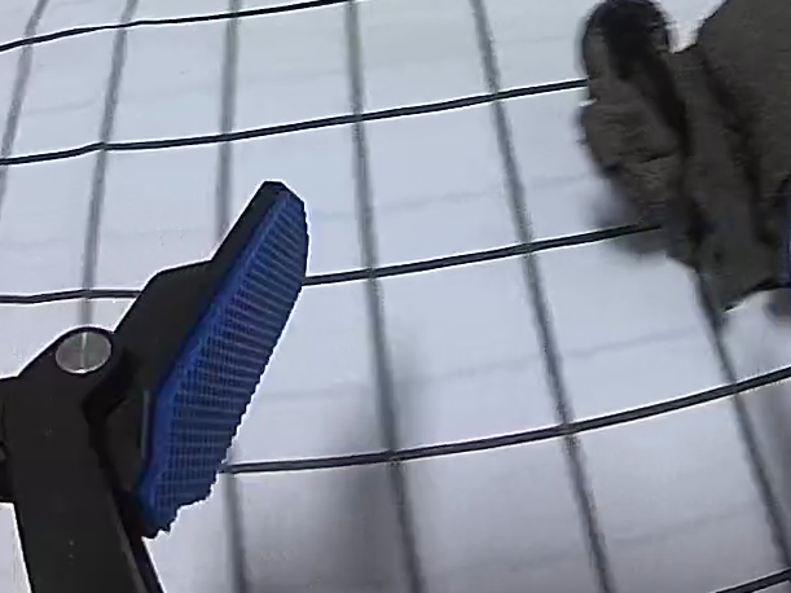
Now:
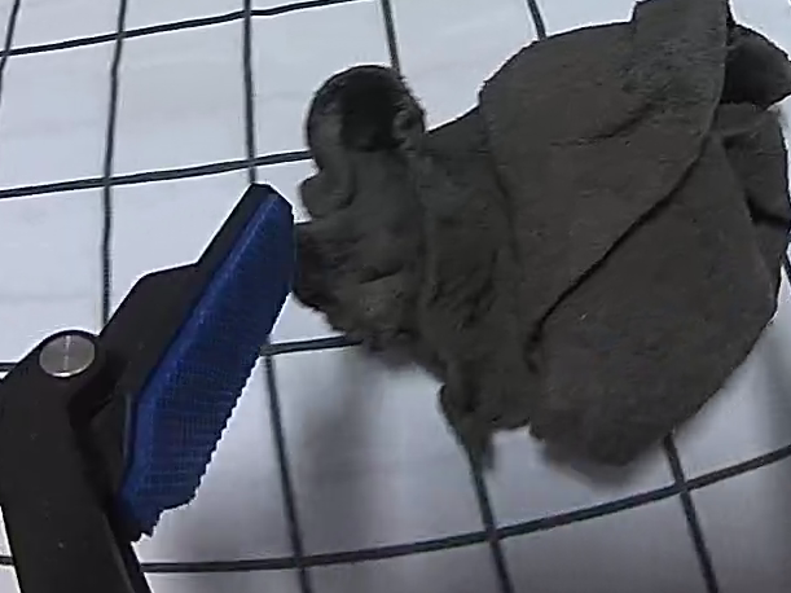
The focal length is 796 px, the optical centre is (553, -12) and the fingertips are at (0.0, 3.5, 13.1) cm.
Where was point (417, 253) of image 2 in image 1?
[680, 139]
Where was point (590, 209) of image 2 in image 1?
out of view
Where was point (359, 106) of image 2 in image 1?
[615, 33]
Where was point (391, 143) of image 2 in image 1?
[647, 58]
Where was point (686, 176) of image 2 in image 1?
out of view
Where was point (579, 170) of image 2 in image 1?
out of view
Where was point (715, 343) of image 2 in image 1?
out of view
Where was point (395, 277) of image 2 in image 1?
[667, 159]
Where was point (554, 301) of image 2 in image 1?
out of view
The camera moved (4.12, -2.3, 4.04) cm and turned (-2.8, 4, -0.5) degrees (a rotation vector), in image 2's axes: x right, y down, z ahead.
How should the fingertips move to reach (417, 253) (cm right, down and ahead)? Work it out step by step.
In image 1: (680, 139)
Lens distortion: small
Corrected for the turn = (680, 139) rotated by (2.8, -4, 0.5) degrees = (622, 99)
Disparity in x = 622 − 417 = 205 px
Pixels from centre = 622 − 553 = 69 px
Depth = (focal length × move right − pixels from centre × move ahead) ÷ disparity = (796 × 4.12 − 69 × 4.04) ÷ 205 = (3279.52 − 278.76) ÷ 205 = 3000.76 ÷ 205 = 14.6 cm
Right of the camera ≈ -2.6 cm
Down from the camera ≈ 5.1 cm
Offset = (right, down, depth) − fingertips = (-2.6, 5.1, 14.6) − (0.0, 3.5, 13.1) = (-2.6, 1.6, 1.5) cm
Between the fingers? no
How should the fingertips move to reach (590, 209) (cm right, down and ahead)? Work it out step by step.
In image 1: out of view, so can't triangulate
Depth by eye ≈ 13.7 cm
Right of the camera = (x − centre x) × depth ÷ focal length = (590 − 553) × 13.7 ÷ 796 = 0.6 cm
Down from the camera = (y − centre y) × depth ÷ focal length = (209 − (-12)) × 13.7 ÷ 796 = 3.8 cm
Offset = (right, down, depth) − fingertips = (0.6, 3.8, 13.7) − (0.0, 3.5, 13.1) = (0.6, 0.3, 0.6) cm
Between the fingers? maybe
